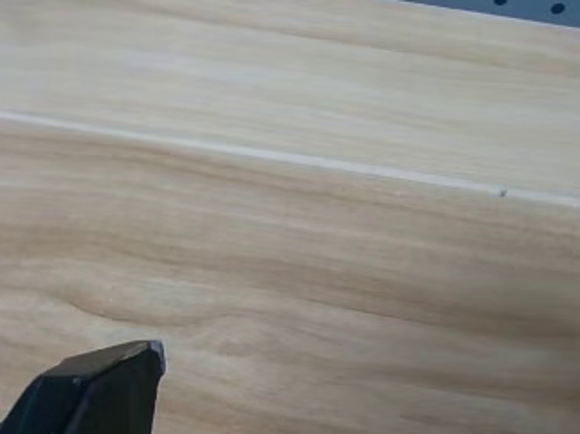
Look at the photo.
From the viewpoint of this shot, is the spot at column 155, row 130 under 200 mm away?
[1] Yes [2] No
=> 2
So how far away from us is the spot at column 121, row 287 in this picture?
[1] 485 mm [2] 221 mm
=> 2
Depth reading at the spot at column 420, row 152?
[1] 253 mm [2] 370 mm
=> 1
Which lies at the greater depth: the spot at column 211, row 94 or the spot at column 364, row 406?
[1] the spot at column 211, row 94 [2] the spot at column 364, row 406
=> 1
